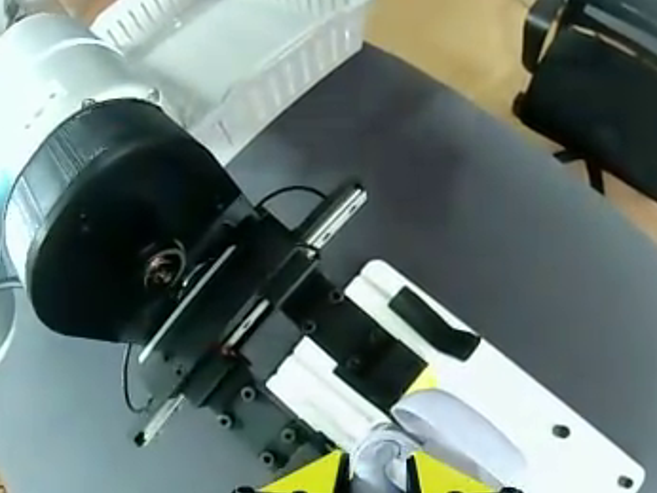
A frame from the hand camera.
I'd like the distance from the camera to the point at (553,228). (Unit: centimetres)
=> 31 cm.
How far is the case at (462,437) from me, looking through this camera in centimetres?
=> 9 cm.
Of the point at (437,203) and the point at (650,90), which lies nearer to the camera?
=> The point at (437,203).
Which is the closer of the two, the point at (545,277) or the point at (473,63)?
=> The point at (545,277).
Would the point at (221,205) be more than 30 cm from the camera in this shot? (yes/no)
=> No.
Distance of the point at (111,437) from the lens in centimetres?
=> 30 cm.
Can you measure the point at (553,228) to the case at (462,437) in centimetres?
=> 28 cm.
